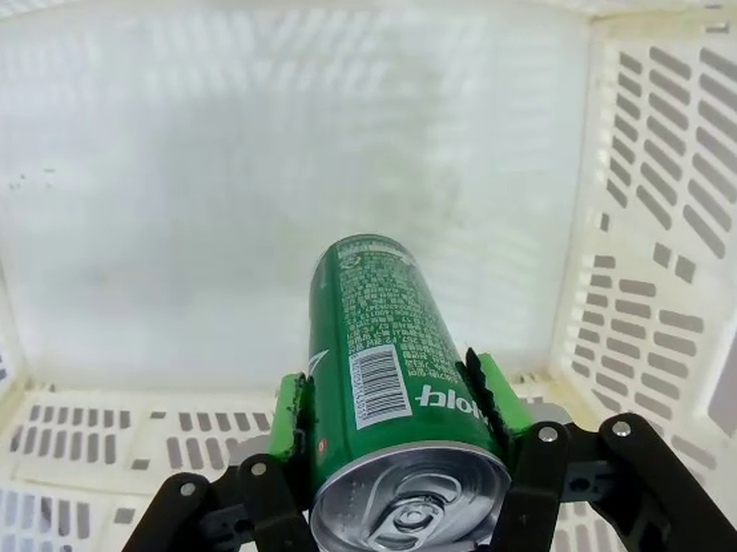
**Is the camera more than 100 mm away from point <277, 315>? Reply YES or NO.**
YES

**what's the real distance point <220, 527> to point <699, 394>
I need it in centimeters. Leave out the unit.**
19.0

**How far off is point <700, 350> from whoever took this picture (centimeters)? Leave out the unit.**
16.9

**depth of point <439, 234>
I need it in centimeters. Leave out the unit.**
26.5

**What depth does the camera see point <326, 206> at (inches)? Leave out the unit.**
9.9

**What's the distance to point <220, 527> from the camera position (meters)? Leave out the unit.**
0.093

